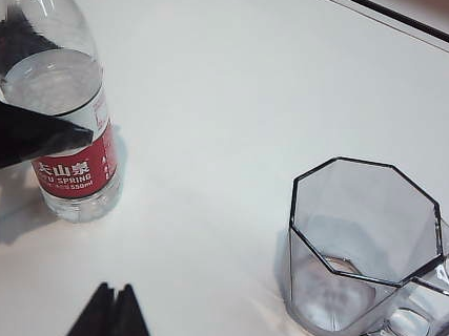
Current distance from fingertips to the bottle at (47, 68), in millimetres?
The gap is 183 mm.
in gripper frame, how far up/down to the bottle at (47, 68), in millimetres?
Move the gripper 30 mm down.
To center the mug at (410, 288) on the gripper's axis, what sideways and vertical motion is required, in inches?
Go 5.2 in right and 4.7 in down.
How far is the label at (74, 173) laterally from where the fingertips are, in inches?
About 2.2 in left, I think.
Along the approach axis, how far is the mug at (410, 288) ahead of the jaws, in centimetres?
About 10.4 cm, forward only.
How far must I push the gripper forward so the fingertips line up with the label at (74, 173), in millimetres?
Close to 194 mm.
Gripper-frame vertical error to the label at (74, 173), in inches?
You'd move 4.7 in down.
